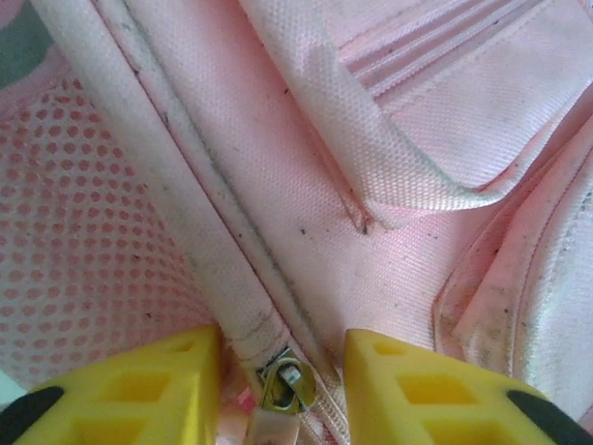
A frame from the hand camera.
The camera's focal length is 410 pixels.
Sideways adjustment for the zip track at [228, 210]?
left 13 mm
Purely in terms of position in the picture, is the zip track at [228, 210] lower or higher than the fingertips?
higher
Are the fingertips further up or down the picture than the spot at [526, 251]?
down
